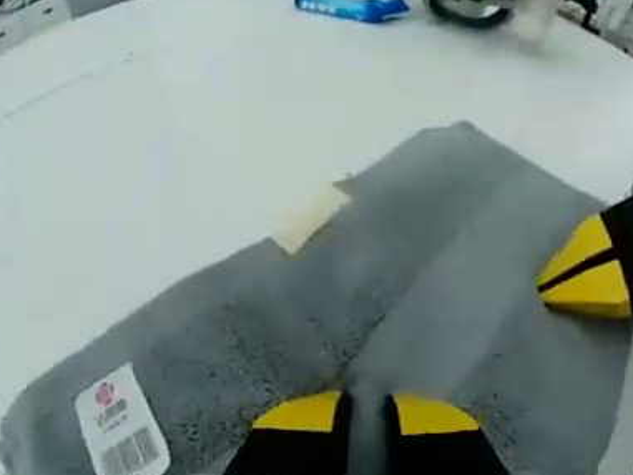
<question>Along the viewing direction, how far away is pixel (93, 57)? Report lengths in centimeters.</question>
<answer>38.2 centimeters</answer>
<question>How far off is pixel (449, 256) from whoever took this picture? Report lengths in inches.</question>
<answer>6.3 inches</answer>
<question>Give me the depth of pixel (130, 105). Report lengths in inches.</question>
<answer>10.7 inches</answer>
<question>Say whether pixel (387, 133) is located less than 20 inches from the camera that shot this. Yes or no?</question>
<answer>Yes</answer>
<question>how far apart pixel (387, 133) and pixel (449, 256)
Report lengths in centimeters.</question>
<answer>11.6 centimeters</answer>
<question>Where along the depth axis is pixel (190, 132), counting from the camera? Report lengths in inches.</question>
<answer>9.4 inches</answer>
